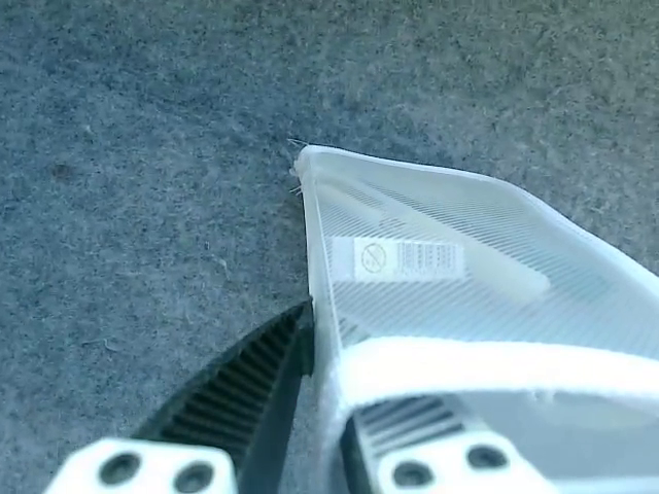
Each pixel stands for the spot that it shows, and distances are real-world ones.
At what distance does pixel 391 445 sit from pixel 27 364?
0.26m

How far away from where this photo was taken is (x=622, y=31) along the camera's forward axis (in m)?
0.29

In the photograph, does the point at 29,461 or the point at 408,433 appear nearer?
the point at 408,433

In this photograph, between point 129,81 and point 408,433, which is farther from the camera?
point 129,81

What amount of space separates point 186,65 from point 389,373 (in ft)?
0.81

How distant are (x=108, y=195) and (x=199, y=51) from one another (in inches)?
3.97

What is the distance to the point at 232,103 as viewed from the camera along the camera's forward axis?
0.920 ft

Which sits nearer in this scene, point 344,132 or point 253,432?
point 253,432

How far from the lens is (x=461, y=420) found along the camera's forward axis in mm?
88

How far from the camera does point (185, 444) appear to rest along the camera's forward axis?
0.08m

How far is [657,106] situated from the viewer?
29.5 centimetres

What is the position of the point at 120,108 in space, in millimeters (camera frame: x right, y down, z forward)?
(-123, -82, 277)

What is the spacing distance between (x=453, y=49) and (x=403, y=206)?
0.379ft

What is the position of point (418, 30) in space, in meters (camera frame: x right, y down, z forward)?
(0.055, -0.134, 0.288)

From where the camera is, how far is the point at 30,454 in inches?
10.35

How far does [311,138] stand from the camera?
28.2 centimetres

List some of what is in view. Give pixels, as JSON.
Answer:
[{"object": "white mesh pouch", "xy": [442, 277]}]

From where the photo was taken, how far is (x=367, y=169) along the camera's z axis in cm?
26.8
